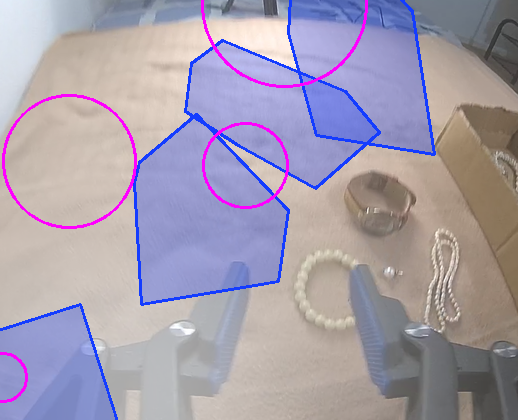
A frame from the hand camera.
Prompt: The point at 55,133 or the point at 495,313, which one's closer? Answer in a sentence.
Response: The point at 495,313 is closer to the camera.

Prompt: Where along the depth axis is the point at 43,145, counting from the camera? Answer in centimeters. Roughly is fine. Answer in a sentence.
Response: The camera is 27 centimetres from the point at 43,145.

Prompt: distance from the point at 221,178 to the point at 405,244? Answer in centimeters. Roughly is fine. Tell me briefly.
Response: approx 17 centimetres

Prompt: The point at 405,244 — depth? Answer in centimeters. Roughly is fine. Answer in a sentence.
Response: It's roughly 24 centimetres from the lens.

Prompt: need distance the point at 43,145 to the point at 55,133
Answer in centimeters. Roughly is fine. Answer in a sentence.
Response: I'd say 2 centimetres.

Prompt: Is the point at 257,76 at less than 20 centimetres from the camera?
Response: no

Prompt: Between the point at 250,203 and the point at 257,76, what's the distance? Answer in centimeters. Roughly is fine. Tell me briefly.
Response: Close to 21 centimetres.

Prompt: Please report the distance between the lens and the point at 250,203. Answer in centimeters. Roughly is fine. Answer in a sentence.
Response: It's 25 centimetres away.

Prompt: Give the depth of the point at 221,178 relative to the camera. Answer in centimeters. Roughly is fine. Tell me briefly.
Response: Roughly 27 centimetres from the viewpoint.

